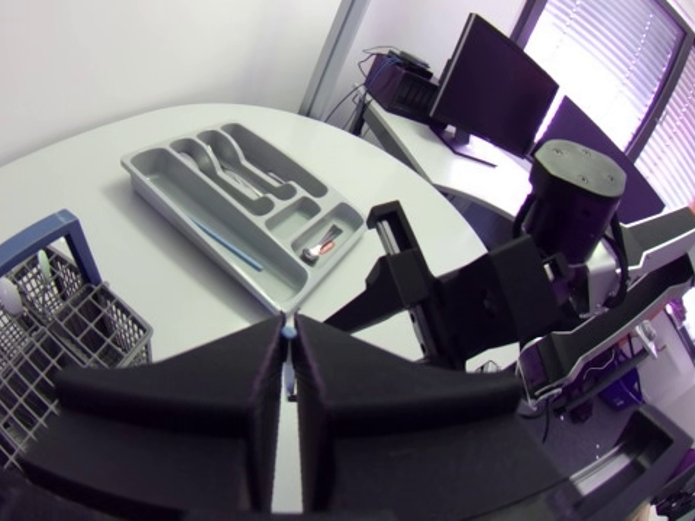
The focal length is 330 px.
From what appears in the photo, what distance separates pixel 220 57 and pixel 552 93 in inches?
55.98

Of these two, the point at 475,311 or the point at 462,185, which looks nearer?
the point at 475,311

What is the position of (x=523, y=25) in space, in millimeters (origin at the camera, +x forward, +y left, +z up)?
(1499, -1239, 1451)

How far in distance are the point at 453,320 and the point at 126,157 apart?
1.663 ft

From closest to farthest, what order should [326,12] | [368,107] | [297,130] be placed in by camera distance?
[297,130] → [326,12] → [368,107]

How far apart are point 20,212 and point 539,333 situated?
616 millimetres

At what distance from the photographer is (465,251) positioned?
0.76 meters

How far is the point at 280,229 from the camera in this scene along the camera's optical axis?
522mm

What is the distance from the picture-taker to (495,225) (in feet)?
4.96

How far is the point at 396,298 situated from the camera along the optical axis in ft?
0.57

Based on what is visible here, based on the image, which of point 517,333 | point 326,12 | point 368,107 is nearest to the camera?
point 517,333

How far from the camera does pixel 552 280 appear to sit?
141 mm

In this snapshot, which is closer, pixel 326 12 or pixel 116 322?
pixel 116 322

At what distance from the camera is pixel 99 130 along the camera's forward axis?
500 mm

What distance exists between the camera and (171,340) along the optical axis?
1.103 feet

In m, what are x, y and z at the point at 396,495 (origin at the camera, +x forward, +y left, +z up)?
(0.033, -0.007, -0.029)

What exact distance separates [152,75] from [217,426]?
2.654ft

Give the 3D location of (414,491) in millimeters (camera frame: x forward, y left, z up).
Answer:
(33, -10, -29)

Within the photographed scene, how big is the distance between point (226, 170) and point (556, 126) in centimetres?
175.1

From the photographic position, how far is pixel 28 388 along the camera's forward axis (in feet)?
0.45

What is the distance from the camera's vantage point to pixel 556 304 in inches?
4.94

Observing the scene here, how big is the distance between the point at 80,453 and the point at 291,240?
1.477 feet

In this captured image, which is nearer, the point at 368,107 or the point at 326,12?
the point at 326,12
